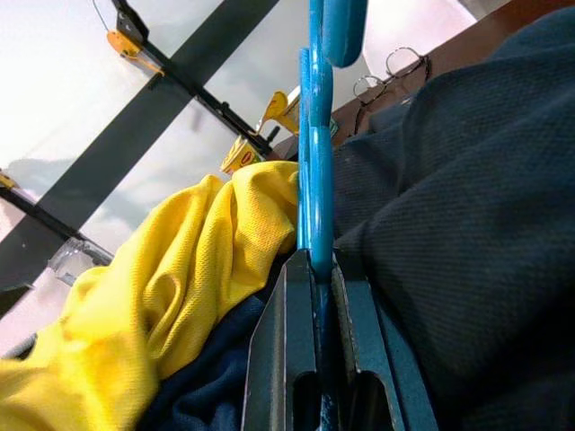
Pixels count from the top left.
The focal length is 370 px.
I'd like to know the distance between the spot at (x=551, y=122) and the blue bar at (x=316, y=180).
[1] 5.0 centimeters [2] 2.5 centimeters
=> 1
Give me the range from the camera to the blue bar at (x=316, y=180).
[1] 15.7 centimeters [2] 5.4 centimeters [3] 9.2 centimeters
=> 3
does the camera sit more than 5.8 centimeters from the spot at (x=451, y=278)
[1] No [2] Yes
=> 2
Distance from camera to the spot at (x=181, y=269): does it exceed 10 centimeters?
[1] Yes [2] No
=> 1
